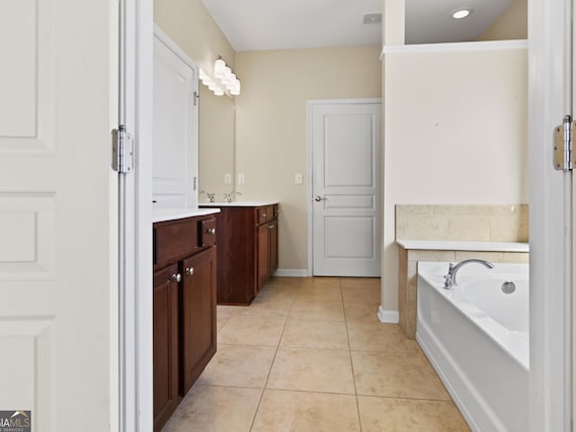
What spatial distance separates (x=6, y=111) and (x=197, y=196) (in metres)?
2.06

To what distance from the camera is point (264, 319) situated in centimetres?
261

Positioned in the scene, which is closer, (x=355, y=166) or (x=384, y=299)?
(x=384, y=299)

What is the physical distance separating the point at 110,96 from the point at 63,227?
0.26 meters

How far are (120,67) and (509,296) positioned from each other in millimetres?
2391

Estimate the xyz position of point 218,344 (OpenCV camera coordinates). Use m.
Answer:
(-0.44, 0.81, 2.15)

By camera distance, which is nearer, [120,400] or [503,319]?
[120,400]

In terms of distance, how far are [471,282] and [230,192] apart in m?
2.58

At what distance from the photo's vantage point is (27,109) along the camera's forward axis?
0.64m

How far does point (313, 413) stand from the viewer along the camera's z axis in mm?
1442

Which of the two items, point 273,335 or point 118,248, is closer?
point 118,248

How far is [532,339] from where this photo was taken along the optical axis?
0.66 metres

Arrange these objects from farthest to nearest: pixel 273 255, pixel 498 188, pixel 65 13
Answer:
pixel 273 255 → pixel 498 188 → pixel 65 13

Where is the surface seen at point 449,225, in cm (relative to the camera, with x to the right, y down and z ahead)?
(122, 7, 254)

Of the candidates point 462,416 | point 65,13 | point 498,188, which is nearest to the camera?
point 65,13

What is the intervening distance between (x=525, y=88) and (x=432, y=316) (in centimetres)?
184

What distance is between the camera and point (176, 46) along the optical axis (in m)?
2.26

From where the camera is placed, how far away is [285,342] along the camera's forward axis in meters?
2.18

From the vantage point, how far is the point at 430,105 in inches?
99.3

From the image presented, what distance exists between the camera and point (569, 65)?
0.56 metres

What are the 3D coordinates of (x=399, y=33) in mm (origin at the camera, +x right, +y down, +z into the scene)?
(834, -1364, 2539)

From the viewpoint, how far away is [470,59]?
2.49 m

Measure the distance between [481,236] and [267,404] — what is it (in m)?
1.96
